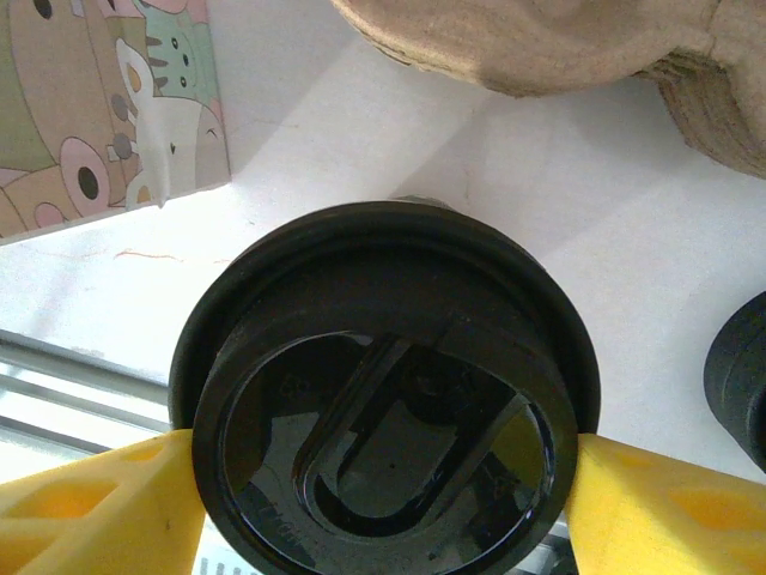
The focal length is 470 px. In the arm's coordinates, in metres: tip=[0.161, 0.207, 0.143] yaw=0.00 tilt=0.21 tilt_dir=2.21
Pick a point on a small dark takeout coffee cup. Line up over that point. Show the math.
Small dark takeout coffee cup: at (384, 385)
Spot straight below the gripper: (387, 455)
Offset right in the picture ~ 0.000 m
Offset up in the picture ~ 0.020 m
Picture right, in the arm's axes = (cos(yaw), sin(yaw)) = (cos(0.00), sin(0.00)) = (1.000, 0.000)
Picture up, in the arm's axes = (-sin(yaw), cos(yaw)) = (0.000, 1.000)
Move = offset right * picture right + offset up * picture up = 0.000 * (1.000, 0.000) + 0.020 * (0.000, 1.000) = (0.000, 0.020) m
Goal = tip + move = (0.161, 0.207) + (0.000, 0.020) = (0.161, 0.227) m
Length of the move = sqrt(0.000**2 + 0.020**2) = 0.02000 m
Already lined up (within 0.02 m)? 0.02000 >= 0.02, so no
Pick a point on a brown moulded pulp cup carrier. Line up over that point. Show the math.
Brown moulded pulp cup carrier: at (537, 43)
Spot straight below the gripper: (387, 455)
Offset right in the picture ~ 0.029 m
Offset up in the picture ~ 0.083 m
Picture right, in the arm's axes = (cos(yaw), sin(yaw)) = (cos(0.00), sin(0.00)) = (1.000, 0.000)
Picture up, in the arm's axes = (-sin(yaw), cos(yaw)) = (0.000, 1.000)
Move = offset right * picture right + offset up * picture up = 0.029 * (1.000, 0.000) + 0.083 * (0.000, 1.000) = (0.029, 0.083) m
Goal = tip + move = (0.161, 0.207) + (0.029, 0.083) = (0.190, 0.290) m
Length of the move = sqrt(0.029**2 + 0.083**2) = 0.088 m
Already lined up (within 0.02 m)? 0.088 >= 0.02, so no
